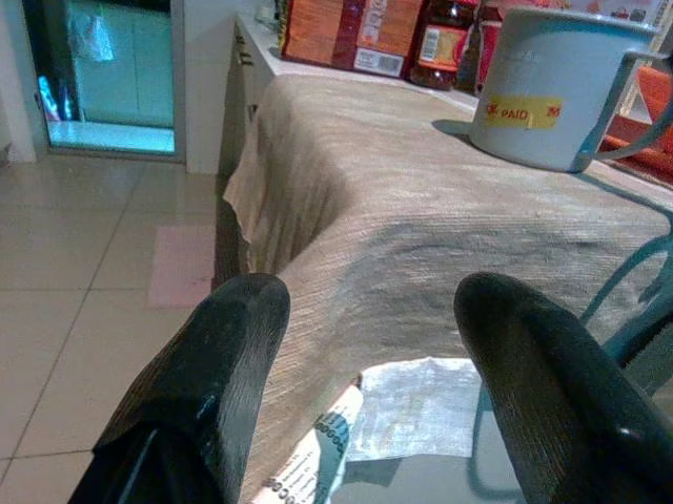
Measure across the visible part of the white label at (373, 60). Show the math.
True size ≈ 6.7 cm
Edge pixels: (356, 57), (401, 67)
Size in pixels = √((401 - 356)² + (67 - 57)²) = 46 px
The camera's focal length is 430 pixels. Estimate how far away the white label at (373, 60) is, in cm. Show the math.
Distance = focal length · true size / size in pixels = 430 · 6.7 / 46 = 62.6 cm
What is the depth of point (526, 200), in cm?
20.6
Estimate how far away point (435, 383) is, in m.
0.238
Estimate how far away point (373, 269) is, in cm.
17.7
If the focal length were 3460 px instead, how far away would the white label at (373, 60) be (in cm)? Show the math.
Distance = focal length · true size / size in pixels = 3460 · 6.7 / 46 = 504.0 cm
